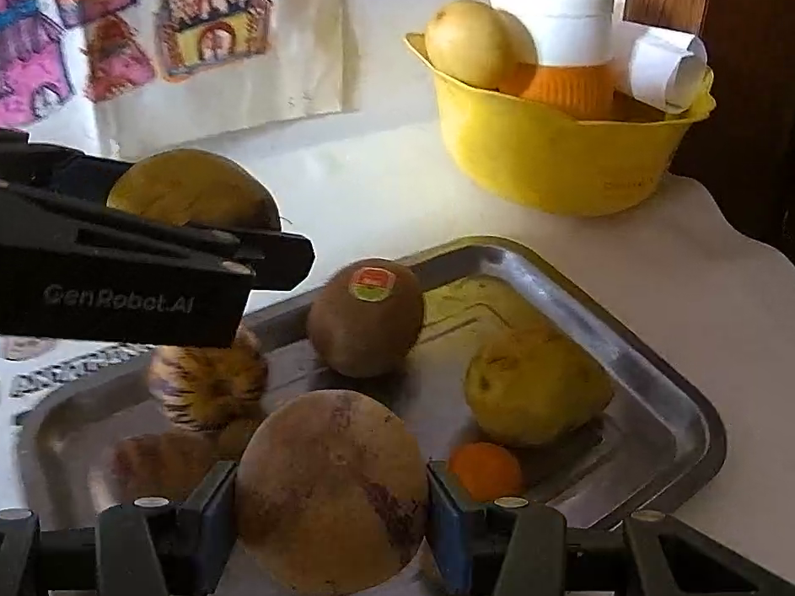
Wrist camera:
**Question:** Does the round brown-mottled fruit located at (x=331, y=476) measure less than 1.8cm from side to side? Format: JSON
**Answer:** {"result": false}

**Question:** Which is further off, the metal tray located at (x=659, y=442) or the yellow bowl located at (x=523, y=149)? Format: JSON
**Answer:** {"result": "yellow bowl"}

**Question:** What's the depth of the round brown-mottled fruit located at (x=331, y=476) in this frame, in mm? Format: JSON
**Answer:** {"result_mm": 116}

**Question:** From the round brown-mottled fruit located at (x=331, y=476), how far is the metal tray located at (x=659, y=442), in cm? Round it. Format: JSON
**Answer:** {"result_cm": 22}

